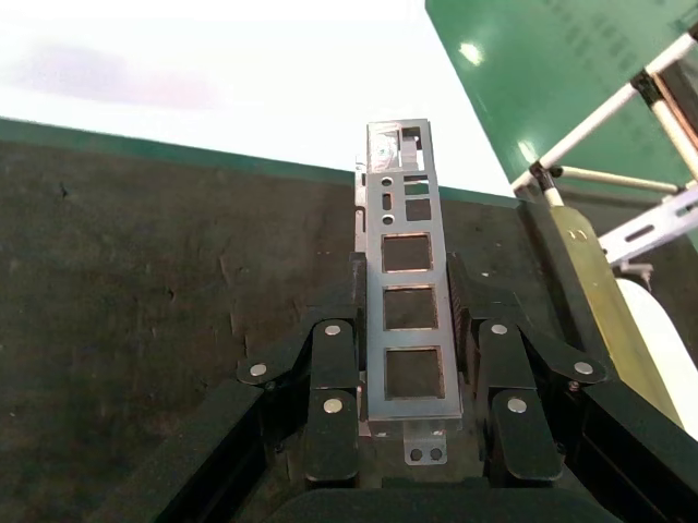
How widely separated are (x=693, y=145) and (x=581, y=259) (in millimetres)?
632

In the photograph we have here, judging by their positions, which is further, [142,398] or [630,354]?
[630,354]

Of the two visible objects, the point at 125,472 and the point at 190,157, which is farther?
the point at 190,157

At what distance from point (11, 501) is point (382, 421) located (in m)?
0.13

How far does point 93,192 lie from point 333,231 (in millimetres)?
115

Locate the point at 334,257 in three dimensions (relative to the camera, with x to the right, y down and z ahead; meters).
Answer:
(-0.007, -0.002, 0.258)

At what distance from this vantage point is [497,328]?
0.12 meters

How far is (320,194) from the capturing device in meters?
0.27

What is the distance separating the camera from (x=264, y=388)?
10.6 cm

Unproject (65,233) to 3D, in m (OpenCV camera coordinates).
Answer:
(-0.117, -0.012, 0.203)

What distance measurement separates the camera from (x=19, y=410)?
0.17 meters

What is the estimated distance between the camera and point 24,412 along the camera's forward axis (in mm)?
173

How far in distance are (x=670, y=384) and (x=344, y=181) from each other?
0.31 meters

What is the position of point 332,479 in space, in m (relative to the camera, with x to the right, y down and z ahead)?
(-0.003, 0.038, 0.082)

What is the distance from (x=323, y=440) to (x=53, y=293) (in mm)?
152

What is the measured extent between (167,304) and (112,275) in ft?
0.08

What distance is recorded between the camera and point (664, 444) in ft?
0.28

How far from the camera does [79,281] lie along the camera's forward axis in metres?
0.20

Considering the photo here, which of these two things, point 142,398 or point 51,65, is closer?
point 142,398

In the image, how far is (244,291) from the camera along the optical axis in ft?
0.75

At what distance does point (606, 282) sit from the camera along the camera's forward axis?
30.5cm
